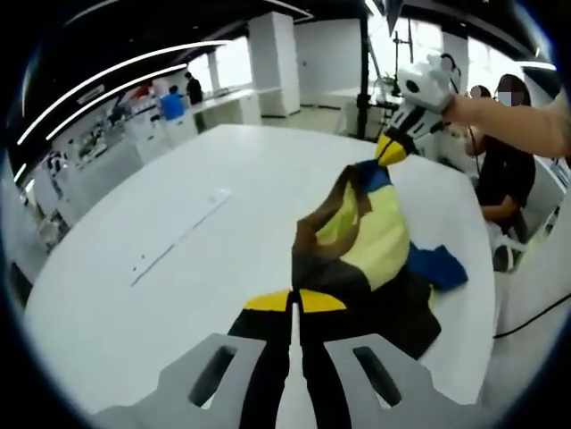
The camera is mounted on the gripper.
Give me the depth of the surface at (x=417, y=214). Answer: 31.8 centimeters
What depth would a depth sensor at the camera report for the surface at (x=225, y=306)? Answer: 22.0 centimeters
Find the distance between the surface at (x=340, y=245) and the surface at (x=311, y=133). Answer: 60.9 centimeters
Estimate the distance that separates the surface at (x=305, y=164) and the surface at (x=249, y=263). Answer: 30.8 centimeters
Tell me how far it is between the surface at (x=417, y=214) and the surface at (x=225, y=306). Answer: 36.9 centimeters
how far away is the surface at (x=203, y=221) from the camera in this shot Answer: 35.0 centimeters
